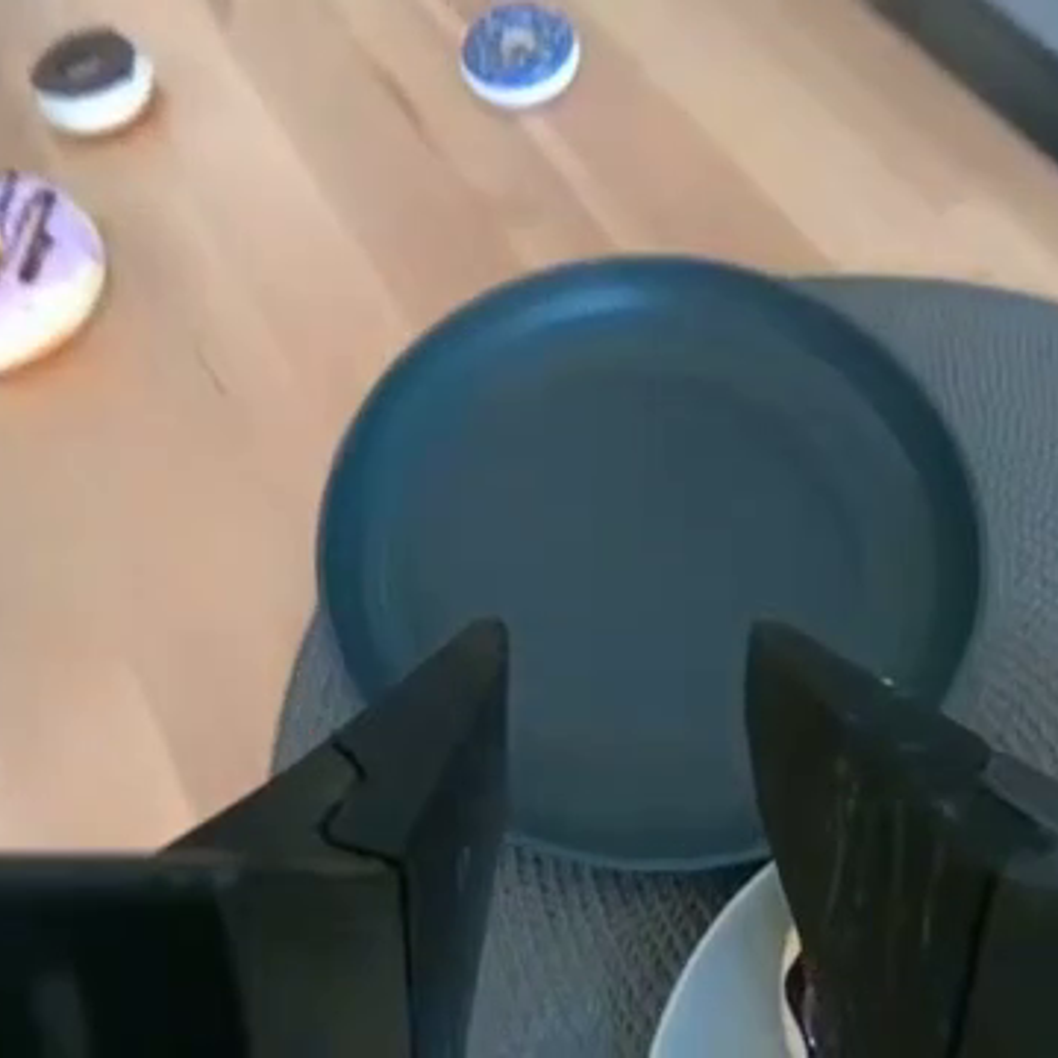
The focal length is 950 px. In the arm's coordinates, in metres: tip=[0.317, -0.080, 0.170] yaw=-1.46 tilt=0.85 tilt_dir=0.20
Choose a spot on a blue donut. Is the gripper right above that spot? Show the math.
Blue donut: pixel (501, 60)
Where the gripper would land: (642, 892)
Error right in the picture ≈ -0.043 m
Error up in the picture ≈ 0.326 m
Picture right, in the arm's axes = (cos(yaw), sin(yaw)) = (cos(-1.46), sin(-1.46)) = (0.111, -0.994)
Picture up, in the arm's axes = (-sin(yaw), cos(yaw)) = (0.994, 0.111)
Move = error right × picture right + error up × picture up = -0.043 × (0.111, -0.994) + 0.326 × (0.994, 0.111) = (0.319, 0.079) m
Target = tip + move = (0.317, -0.080) + (0.319, 0.079) = (0.636, -0.001) m
Distance to move = √(0.319² + 0.079²) = 0.329 m
Lined up (within 0.02 m)? 0.329 ≥ 0.02, so no
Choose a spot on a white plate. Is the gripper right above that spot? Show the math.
White plate: pixel (724, 1015)
Where the gripper would land: (642, 892)
Error right in the picture ≈ 0.019 m
Error up in the picture ≈ -0.031 m
Picture right, in the arm's axes = (cos(yaw), sin(yaw)) = (cos(-1.46), sin(-1.46)) = (0.111, -0.994)
Picture up, in the arm's axes = (-sin(yaw), cos(yaw)) = (0.994, 0.111)
Move = error right × picture right + error up × picture up = 0.019 × (0.111, -0.994) + (-0.031) × (0.994, 0.111) = (-0.029, -0.022) m
Target = tip + move = (0.317, -0.080) + (-0.029, -0.022) = (0.288, -0.102) m
Distance to move = √((-0.029)² + (-0.022)²) = 0.036 m
Lined up (within 0.02 m)? 0.036 ≥ 0.02, so no
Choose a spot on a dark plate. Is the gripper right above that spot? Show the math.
Dark plate: pixel (650, 465)
Where the gripper would land: (642, 892)
Error right in the picture ≈ 0.009 m
Error up in the picture ≈ 0.133 m
Picture right, in the arm's axes = (cos(yaw), sin(yaw)) = (cos(-1.46), sin(-1.46)) = (0.111, -0.994)
Picture up, in the arm's axes = (-sin(yaw), cos(yaw)) = (0.994, 0.111)
Move = error right × picture right + error up × picture up = 0.009 × (0.111, -0.994) + 0.133 × (0.994, 0.111) = (0.133, 0.006) m
Target = tip + move = (0.317, -0.080) + (0.133, 0.006) = (0.450, -0.074) m
Distance to move = √(0.133² + 0.006²) = 0.133 m
Lined up (within 0.02 m)? 0.133 ≥ 0.02, so no
